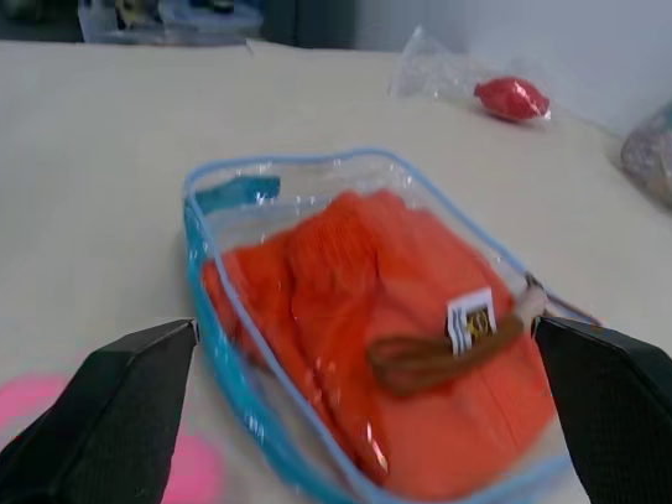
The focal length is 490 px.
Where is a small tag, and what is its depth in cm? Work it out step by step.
Position in the image: (469, 315)
Edge pixels: (464, 294), (477, 339)
Span in the image = √((477 − 464)² + (339 − 294)²) = 47 px
Physical span ≈ 2.2 cm
Distance from the camera = focal length × physical span ÷ span in the image = 490 × 2.2 ÷ 47 = 22.9 cm
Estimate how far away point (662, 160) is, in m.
0.525
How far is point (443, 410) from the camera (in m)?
0.203
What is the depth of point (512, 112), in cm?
62.2
